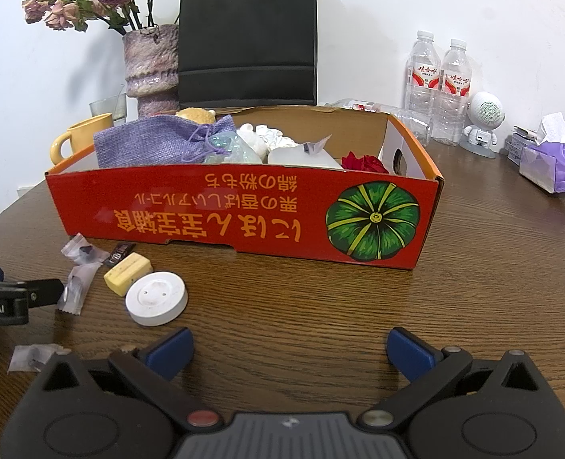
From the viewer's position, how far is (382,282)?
0.618 ft

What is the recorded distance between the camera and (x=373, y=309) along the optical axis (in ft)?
0.551

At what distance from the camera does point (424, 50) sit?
44.2cm

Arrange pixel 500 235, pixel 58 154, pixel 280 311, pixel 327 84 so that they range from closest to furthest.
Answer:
pixel 280 311, pixel 500 235, pixel 58 154, pixel 327 84

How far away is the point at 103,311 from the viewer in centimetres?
16.7

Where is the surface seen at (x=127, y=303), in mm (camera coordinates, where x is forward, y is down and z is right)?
(161, 43, -96)

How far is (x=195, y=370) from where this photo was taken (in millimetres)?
135

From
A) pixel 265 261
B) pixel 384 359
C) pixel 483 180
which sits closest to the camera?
pixel 384 359

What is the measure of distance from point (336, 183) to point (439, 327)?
0.348ft

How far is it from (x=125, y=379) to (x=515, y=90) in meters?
0.762

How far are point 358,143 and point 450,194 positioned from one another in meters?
0.134

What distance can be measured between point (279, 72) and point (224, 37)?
12.4 cm

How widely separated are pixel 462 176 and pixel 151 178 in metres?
0.390

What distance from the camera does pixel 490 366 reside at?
0.066 meters

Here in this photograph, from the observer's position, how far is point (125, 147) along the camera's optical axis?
20.5cm

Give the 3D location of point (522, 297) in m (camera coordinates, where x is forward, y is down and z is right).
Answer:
(0.168, 0.047, 0.183)

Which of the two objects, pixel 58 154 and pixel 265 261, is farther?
pixel 58 154

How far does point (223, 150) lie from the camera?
24.2cm

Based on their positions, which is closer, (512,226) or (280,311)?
(280,311)

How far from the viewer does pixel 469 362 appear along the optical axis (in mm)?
68

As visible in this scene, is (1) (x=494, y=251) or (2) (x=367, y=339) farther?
(1) (x=494, y=251)

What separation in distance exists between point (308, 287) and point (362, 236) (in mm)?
48

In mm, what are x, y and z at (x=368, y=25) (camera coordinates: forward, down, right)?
(473, -413, 165)
